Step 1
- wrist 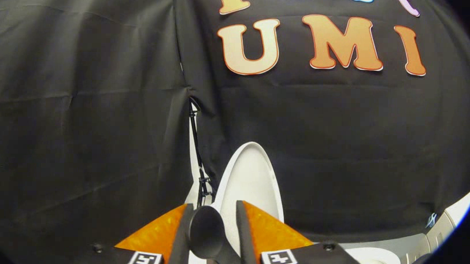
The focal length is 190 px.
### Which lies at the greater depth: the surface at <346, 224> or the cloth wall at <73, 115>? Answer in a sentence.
Of the surface at <346, 224> and the cloth wall at <73, 115>, the camera is farther from the surface at <346, 224>.

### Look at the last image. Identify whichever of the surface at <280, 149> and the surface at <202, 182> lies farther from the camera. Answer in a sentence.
As for the surface at <280, 149> and the surface at <202, 182>, the farther away is the surface at <202, 182>.

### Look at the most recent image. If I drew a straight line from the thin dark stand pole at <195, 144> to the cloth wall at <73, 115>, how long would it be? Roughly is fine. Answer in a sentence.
In the real scene, the thin dark stand pole at <195, 144> and the cloth wall at <73, 115> are separated by 78 cm, point to point.

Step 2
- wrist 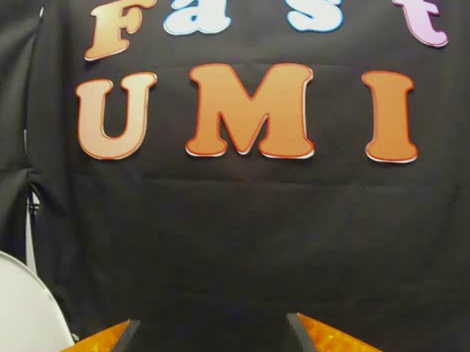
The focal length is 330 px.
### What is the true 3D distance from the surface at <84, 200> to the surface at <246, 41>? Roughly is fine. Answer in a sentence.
Taking depth into account, the surface at <84, 200> and the surface at <246, 41> are 85 cm apart.

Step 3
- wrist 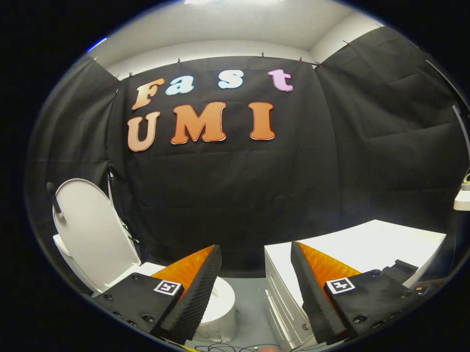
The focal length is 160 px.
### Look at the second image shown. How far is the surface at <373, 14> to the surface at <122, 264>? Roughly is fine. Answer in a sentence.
The real-world distance between the surface at <373, 14> and the surface at <122, 264> is approximately 133 cm.

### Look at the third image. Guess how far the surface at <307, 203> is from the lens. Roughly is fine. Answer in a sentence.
The distance between the lens and the surface at <307, 203> is 100 cm.

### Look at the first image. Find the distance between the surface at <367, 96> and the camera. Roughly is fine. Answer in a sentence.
From the lens, the surface at <367, 96> is about 72 cm away.

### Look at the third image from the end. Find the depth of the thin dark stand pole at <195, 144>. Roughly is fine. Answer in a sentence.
The z-distance from the camera to the thin dark stand pole at <195, 144> is 115 cm.

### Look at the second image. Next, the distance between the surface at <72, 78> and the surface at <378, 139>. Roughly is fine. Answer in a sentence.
The surface at <72, 78> and the surface at <378, 139> are 111 cm apart.

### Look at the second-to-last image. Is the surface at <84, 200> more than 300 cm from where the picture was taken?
No.

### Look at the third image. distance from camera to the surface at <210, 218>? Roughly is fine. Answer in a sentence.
By my estimate, the surface at <210, 218> is 105 cm from the camera.

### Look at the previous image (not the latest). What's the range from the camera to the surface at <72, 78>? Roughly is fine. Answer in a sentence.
By my estimate, the surface at <72, 78> is 113 cm from the camera.

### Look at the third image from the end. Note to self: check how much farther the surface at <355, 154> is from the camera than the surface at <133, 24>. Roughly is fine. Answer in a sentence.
The distance from the camera to the surface at <355, 154> minus the distance to the surface at <133, 24> comes out to 17 cm.

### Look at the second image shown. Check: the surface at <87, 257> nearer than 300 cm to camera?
Yes.

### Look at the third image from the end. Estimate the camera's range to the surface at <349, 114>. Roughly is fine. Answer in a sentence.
The depth of the surface at <349, 114> is 78 cm.

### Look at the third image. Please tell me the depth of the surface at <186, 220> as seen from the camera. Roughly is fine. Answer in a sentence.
The surface at <186, 220> is at a depth of 107 cm.

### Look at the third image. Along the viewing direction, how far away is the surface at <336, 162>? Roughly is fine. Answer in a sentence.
The distance from the camera to the surface at <336, 162> is 98 cm.

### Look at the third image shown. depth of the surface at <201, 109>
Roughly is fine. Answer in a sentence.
The surface at <201, 109> appears at a camera distance of 102 cm.

